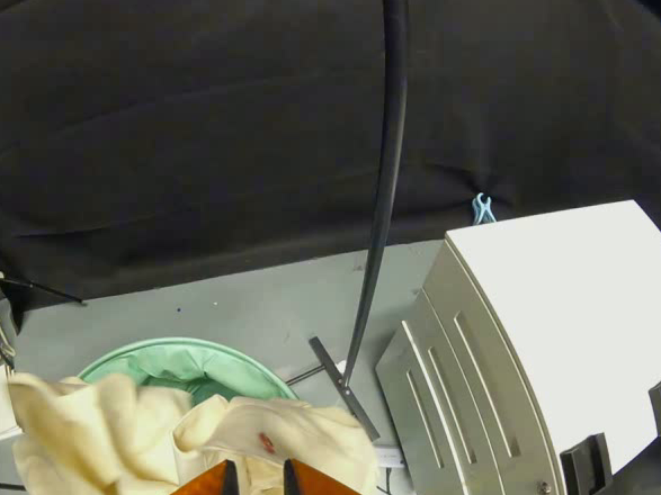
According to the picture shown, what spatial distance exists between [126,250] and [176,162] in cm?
35.8

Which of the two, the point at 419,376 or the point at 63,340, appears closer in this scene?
the point at 419,376

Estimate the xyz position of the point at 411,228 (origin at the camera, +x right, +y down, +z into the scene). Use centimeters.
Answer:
(29.0, -8.0, 126.4)

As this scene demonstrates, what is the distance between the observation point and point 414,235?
1.30 meters

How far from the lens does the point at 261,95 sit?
2.301 ft

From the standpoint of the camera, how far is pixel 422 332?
24.59 inches

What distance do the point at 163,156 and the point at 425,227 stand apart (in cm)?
90.3

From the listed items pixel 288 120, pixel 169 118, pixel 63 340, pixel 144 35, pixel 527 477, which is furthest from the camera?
pixel 63 340

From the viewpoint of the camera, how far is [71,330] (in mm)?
923

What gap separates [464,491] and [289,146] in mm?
903

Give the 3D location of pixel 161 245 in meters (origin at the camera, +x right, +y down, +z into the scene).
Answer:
(-0.474, -0.016, 0.947)

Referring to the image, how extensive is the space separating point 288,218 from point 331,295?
0.989 ft

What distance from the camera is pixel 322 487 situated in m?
0.11

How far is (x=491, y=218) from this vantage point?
1302 mm

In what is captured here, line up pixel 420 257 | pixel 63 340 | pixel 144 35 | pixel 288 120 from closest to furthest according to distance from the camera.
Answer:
pixel 144 35 < pixel 288 120 < pixel 63 340 < pixel 420 257

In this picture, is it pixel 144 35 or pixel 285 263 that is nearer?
pixel 144 35

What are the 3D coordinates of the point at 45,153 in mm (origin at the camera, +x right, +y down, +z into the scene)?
(-599, -272, 592)

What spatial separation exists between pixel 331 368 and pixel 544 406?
0.69 meters

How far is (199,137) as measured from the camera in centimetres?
73.6

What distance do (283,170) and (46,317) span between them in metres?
0.98

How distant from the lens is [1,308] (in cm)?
84.7

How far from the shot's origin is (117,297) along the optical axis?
1029 mm

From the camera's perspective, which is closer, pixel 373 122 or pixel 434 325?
pixel 434 325
